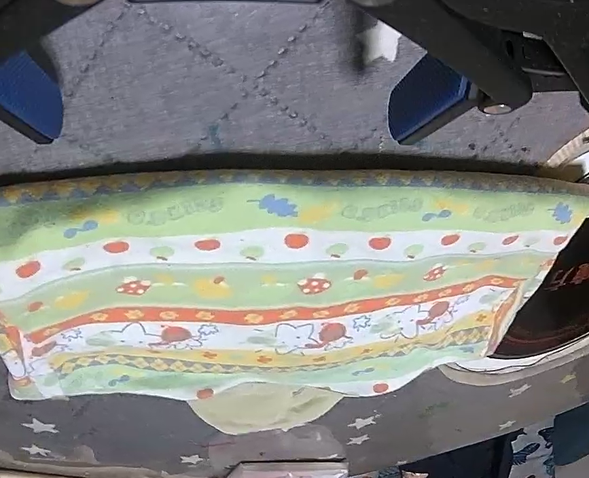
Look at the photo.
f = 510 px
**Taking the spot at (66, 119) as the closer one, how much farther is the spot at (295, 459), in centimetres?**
Around 30.0cm.

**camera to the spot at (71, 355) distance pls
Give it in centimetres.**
Around 22.9cm.

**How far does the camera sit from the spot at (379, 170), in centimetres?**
Around 19.8cm.

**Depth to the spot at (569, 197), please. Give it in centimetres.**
Around 21.9cm.

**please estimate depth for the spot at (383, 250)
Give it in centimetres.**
Around 21.1cm.

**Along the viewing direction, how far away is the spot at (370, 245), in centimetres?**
Around 20.7cm.

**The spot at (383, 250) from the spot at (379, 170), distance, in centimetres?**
Around 3.5cm.

